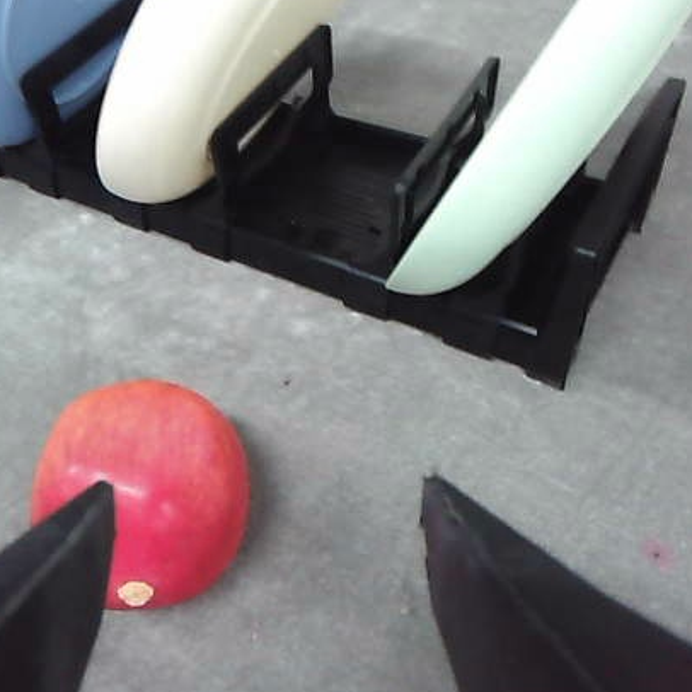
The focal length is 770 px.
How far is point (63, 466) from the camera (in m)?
0.253
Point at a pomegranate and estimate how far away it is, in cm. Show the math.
Position in the image: (152, 478)
Edge pixels: (70, 402), (221, 574)
Size in the image = √((221 − 70)² + (574 − 402)²) = 229 px
Real size ≈ 8.0 cm
Distance = focal length × real size / size in the image = 770 × 8.0 / 229 = 26.9 cm
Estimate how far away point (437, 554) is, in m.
0.111
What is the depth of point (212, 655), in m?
0.275
